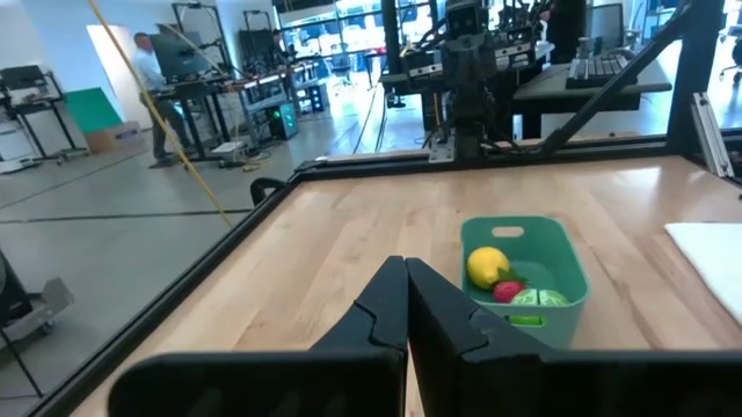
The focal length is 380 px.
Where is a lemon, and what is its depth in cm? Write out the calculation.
Position in the image: (488, 264)
Edge pixels: (470, 280), (501, 251)
Size in the image = √((501 - 470)² + (280 - 251)²) = 42 px
True size ≈ 4.2 cm
Distance = focal length × true size / size in the image = 380 × 4.2 / 42 = 38.0 cm
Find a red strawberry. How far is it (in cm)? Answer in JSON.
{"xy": [508, 289], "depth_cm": 34.5}
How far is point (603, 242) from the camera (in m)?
0.441
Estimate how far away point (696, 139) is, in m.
0.623
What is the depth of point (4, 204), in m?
3.905
